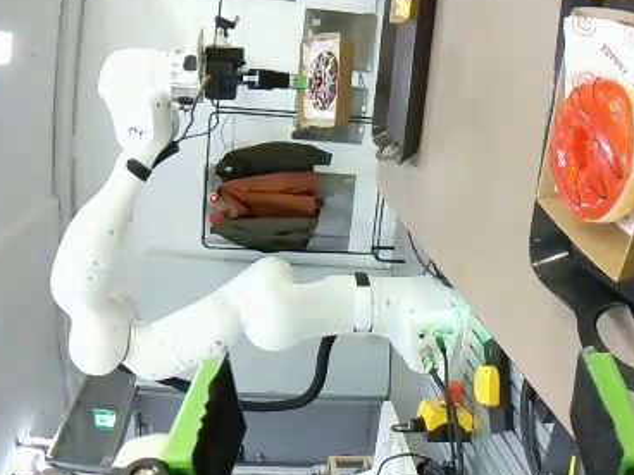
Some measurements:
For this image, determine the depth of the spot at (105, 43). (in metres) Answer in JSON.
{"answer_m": 4.04}
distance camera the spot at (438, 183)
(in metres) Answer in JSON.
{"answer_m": 0.82}
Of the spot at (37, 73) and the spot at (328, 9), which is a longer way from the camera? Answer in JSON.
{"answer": "spot at (328, 9)"}
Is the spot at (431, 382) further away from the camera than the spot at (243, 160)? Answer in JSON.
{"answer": false}
